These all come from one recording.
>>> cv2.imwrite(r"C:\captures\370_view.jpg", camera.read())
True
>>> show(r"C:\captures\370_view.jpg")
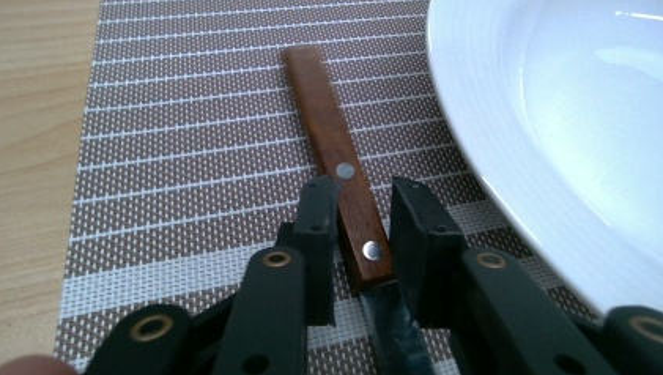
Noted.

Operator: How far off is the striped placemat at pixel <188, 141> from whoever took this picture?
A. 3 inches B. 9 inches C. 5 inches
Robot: C.
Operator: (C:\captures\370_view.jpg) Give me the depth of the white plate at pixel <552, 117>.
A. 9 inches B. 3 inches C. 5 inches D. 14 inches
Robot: C.
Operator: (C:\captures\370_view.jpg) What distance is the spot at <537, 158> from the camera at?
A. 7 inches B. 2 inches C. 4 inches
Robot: C.
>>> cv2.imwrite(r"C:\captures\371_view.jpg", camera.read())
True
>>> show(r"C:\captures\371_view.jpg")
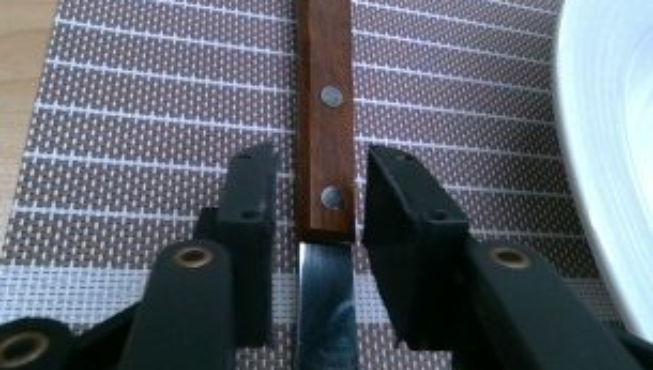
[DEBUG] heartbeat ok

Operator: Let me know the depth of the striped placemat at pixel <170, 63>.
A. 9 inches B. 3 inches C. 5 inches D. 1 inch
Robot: C.
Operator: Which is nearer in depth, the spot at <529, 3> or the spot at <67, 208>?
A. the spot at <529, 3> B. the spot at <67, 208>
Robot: B.
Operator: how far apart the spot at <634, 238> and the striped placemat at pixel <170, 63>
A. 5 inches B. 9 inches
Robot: A.
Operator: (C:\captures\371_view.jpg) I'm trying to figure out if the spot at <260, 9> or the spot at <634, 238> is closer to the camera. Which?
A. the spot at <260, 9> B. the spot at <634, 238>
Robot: B.
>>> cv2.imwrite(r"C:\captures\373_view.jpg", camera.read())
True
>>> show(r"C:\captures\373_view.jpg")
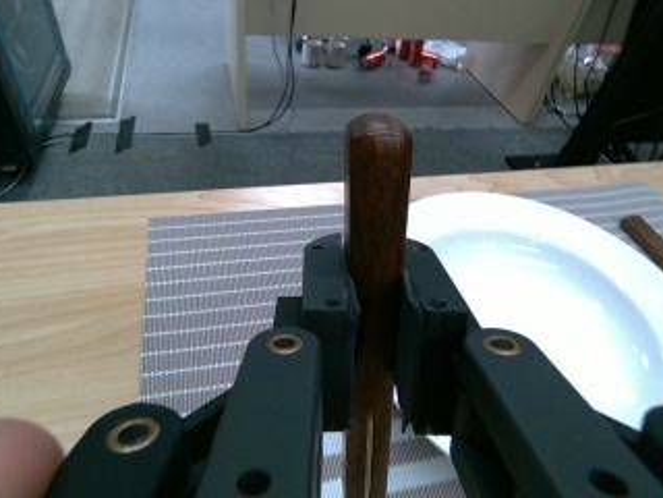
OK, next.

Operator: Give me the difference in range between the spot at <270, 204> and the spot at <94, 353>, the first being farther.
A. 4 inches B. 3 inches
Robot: A.
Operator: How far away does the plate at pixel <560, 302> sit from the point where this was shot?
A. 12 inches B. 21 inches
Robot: A.
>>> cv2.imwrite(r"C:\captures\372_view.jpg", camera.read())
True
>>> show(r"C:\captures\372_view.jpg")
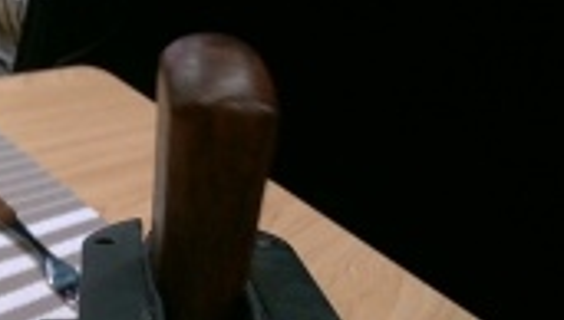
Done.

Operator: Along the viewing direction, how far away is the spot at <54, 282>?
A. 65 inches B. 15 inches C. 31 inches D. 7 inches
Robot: B.
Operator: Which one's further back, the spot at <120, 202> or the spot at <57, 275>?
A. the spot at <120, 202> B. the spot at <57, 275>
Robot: A.
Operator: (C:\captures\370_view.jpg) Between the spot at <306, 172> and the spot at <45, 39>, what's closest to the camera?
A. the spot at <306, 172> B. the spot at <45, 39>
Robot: A.
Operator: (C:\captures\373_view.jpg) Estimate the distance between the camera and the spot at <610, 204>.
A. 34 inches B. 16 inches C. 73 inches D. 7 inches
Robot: B.
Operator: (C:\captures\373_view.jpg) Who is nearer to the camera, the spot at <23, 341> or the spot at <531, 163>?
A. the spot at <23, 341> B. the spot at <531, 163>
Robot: A.
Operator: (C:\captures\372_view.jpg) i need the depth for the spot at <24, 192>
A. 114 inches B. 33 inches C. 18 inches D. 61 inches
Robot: C.
